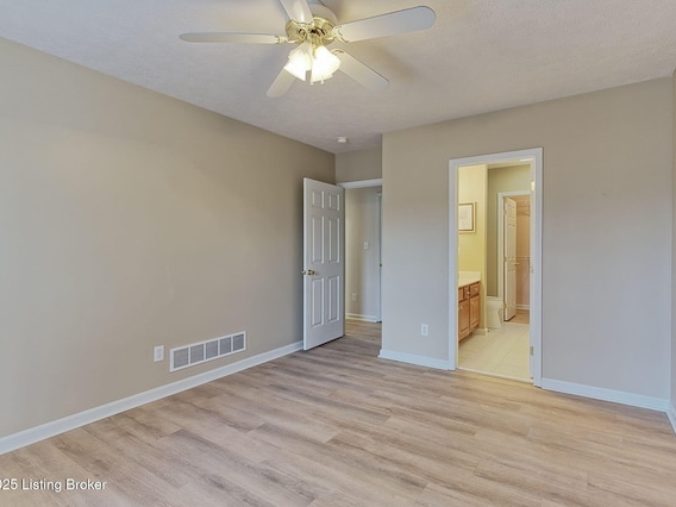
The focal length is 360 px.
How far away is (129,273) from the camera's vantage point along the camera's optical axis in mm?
2811

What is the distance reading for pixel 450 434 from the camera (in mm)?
2304

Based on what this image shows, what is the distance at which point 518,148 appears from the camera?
3.11 m

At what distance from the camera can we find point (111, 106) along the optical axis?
2689 mm

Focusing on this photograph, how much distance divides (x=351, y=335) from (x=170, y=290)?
2618 millimetres

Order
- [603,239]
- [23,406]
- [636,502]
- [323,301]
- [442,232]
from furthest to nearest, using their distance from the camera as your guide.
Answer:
[323,301]
[442,232]
[603,239]
[23,406]
[636,502]

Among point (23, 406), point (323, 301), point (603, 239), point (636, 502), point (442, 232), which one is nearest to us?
point (636, 502)

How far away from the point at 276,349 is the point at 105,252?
78.0 inches

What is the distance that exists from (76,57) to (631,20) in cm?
332

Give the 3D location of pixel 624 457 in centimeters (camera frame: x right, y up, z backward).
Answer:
(165, -117, -201)

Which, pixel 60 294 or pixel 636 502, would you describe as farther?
pixel 60 294

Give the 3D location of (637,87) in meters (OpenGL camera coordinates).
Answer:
(2.24, 1.24, -2.60)

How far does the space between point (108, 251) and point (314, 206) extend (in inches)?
85.9

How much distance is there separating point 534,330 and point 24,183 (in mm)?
3854

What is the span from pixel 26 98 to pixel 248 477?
262 cm

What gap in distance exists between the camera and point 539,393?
114 inches

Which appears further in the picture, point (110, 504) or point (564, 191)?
point (564, 191)

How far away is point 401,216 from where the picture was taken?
381 cm

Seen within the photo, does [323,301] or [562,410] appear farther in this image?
[323,301]

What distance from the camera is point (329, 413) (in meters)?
2.65

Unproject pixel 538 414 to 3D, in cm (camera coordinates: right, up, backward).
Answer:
(145, -116, -255)

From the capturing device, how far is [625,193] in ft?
8.75

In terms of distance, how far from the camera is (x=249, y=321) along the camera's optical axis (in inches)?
147
